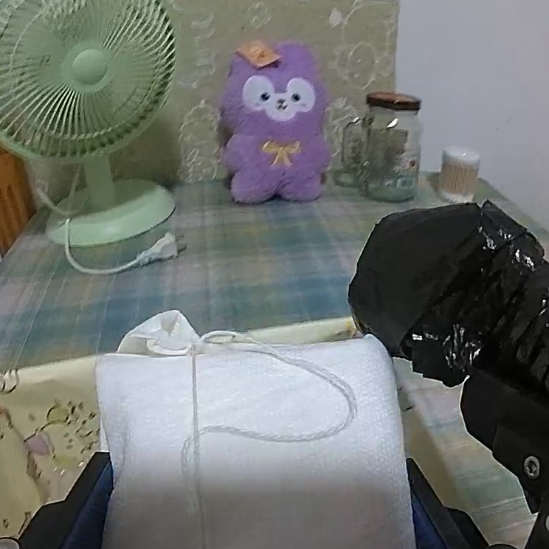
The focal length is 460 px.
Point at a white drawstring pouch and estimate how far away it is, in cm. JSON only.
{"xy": [259, 463], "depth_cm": 9.7}
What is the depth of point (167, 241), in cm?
46.1
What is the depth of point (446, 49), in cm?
53.7
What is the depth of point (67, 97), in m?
0.360
